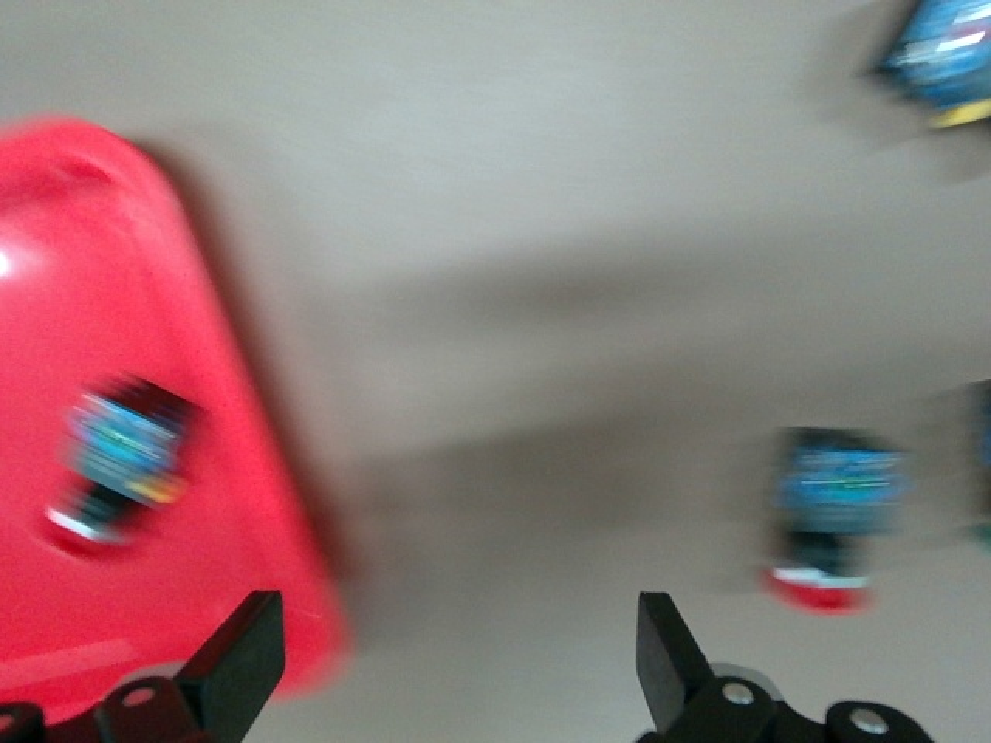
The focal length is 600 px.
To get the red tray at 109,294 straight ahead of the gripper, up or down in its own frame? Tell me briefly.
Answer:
The gripper should go up.
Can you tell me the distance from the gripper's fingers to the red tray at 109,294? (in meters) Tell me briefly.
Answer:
Looks like 0.213 m.
